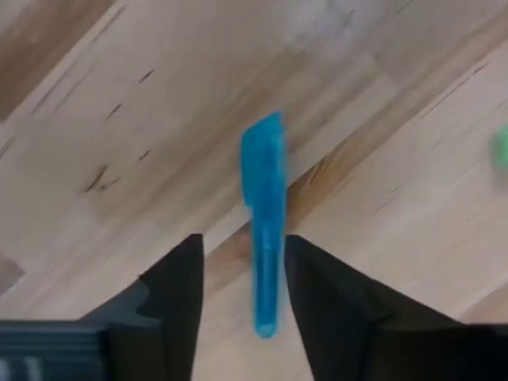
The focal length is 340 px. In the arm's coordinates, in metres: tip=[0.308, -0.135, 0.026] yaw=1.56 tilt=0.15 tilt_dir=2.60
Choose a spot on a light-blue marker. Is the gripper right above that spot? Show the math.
Light-blue marker: pixel (264, 201)
Going straight down, the gripper lands at: (238, 227)
Error right in the image ~ 0.008 m
Error up in the image ~ 0.012 m
Image right, in the arm's axes = (cos(yaw), sin(yaw)) = (cos(1.56), sin(1.56)) = (0.011, 1.000)
Image up, in the arm's axes = (-sin(yaw), cos(yaw)) = (-1.000, 0.011)
Move = error right * image right + error up * image up = 0.008 * (0.011, 1.000) + 0.012 * (-1.000, 0.011) = (-0.012, 0.008) m
New position = tip + move = (0.308, -0.135) + (-0.012, 0.008) = (0.296, -0.127) m
Distance to move = sqrt((-0.012)**2 + 0.008**2) = 0.014 m
Lined up (within 0.02 m)? 0.014 < 0.02, so yes
